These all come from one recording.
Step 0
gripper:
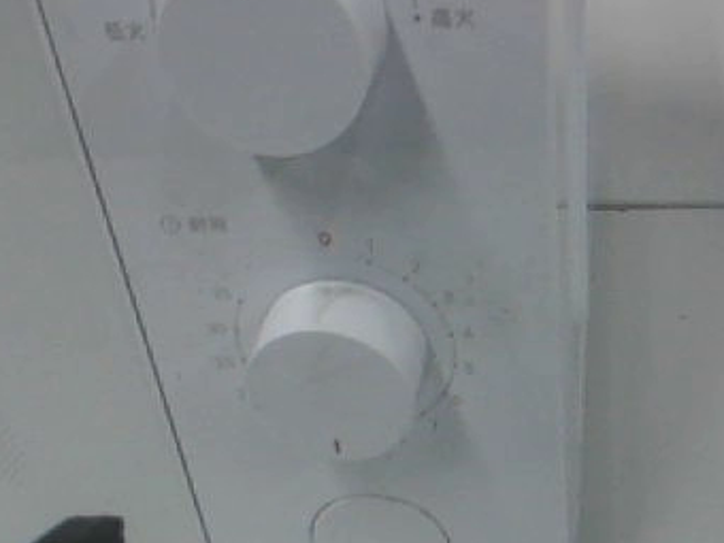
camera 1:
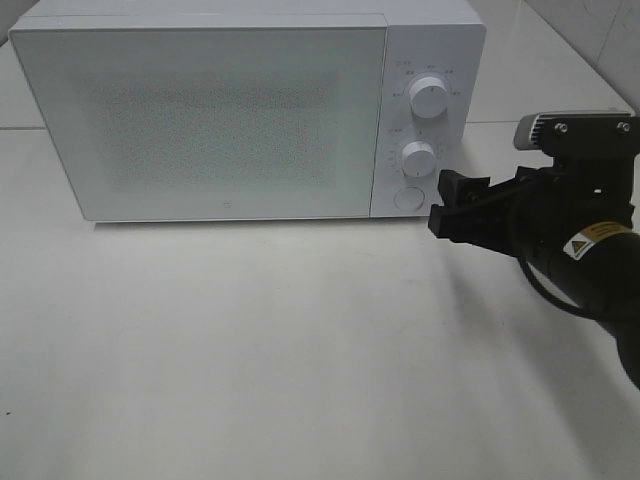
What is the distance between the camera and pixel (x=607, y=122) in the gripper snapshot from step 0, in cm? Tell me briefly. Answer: Estimated at 57.2 cm.
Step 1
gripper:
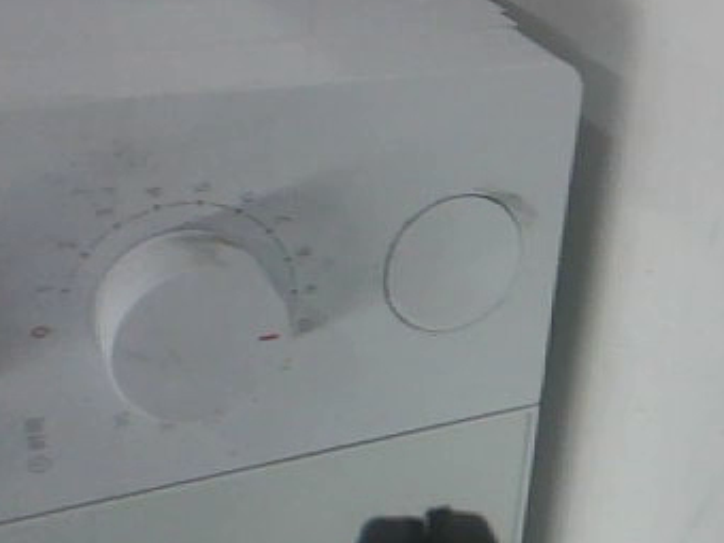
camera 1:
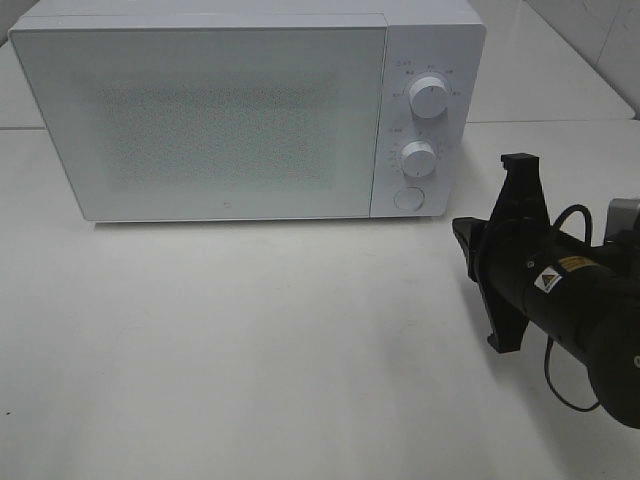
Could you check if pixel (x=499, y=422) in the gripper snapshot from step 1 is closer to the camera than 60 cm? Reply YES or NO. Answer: YES
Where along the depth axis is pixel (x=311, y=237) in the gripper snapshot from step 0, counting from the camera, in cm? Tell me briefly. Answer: Its depth is about 22.2 cm.
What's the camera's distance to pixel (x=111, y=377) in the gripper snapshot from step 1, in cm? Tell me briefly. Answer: Depth: 21.4 cm.
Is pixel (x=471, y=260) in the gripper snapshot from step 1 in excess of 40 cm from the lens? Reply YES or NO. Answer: NO
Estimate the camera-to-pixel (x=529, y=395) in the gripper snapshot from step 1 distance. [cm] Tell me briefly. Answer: Depth: 28.1 cm.
